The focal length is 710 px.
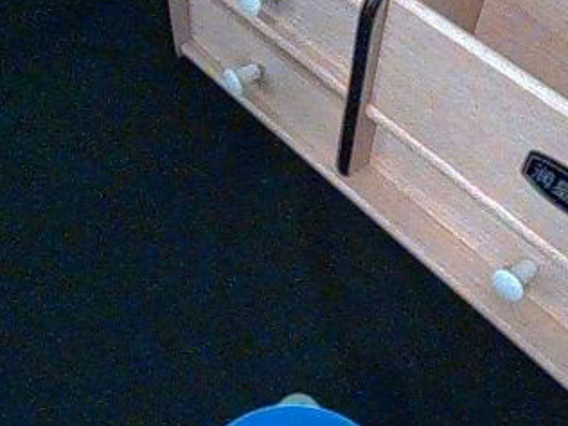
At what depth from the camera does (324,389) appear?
9.48 inches

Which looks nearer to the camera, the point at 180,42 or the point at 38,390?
the point at 38,390

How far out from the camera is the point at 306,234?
0.281 m

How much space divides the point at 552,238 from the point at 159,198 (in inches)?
5.93

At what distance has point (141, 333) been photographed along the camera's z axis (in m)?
0.252

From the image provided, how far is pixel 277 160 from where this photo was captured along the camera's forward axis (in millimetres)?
303

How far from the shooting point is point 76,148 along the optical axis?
305 mm

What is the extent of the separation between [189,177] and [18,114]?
86 mm

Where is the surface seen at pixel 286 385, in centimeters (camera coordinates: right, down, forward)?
(0.1, 6.0, 24.1)

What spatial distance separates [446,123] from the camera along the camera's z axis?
0.774ft

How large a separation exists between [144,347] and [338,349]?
6.9 cm

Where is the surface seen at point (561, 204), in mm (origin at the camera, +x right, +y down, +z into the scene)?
(82, -2, 214)

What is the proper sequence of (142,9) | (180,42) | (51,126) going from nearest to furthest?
1. (51,126)
2. (180,42)
3. (142,9)

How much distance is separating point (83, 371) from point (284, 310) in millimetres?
75

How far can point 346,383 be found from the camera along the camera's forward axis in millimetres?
243

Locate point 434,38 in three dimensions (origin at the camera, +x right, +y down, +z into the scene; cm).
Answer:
(4.5, -5.3, 22.2)

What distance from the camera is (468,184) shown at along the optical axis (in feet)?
0.792

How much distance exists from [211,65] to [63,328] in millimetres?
141

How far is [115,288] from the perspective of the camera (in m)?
0.263

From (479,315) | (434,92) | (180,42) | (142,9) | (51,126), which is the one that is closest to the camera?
(434,92)

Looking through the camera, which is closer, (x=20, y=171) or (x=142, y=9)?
(x=20, y=171)

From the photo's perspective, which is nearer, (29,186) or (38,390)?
(38,390)

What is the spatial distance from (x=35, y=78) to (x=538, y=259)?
0.234 meters
